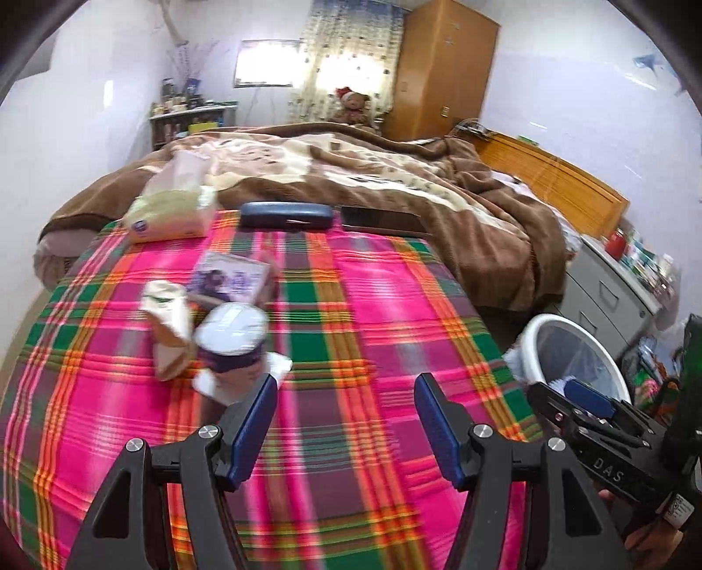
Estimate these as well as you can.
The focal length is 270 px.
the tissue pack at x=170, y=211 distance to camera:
30 cm
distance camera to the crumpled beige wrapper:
17 cm
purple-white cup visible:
Yes
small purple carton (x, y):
x=231, y=281
